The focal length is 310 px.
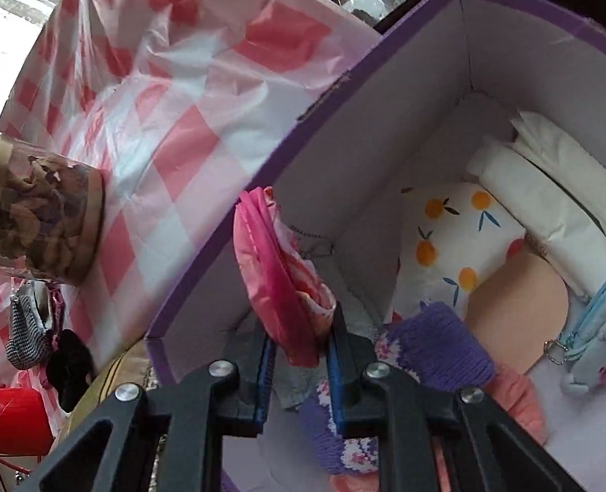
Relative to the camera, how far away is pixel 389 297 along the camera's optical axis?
206mm

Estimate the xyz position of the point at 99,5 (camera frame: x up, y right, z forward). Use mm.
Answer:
(242, -210, 194)

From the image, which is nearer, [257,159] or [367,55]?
[367,55]

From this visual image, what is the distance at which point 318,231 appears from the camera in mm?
212

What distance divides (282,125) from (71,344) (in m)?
0.30

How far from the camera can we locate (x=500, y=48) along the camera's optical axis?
13.3cm

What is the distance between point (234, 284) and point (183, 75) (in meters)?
0.17

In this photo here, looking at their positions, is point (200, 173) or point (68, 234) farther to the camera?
point (68, 234)

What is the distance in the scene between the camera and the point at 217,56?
0.18 metres

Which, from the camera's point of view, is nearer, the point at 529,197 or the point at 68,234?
the point at 529,197

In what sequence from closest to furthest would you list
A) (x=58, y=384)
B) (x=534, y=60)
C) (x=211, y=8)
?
1. (x=534, y=60)
2. (x=211, y=8)
3. (x=58, y=384)

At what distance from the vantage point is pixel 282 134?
157mm

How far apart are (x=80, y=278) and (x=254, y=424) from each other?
28.9 centimetres

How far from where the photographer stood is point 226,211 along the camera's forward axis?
0.17 metres

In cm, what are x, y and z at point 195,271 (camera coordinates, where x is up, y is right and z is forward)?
(-1.4, -6.0, 16.7)

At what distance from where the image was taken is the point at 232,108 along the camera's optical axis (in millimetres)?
174

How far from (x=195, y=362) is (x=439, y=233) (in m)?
0.18

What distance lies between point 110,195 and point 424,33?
0.28 m

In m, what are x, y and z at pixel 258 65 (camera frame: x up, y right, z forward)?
(0.111, -0.027, 0.168)

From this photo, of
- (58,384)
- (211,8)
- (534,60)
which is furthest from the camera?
(58,384)

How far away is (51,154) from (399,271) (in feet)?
1.11

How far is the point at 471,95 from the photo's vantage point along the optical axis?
0.20 m

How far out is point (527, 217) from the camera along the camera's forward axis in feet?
0.50
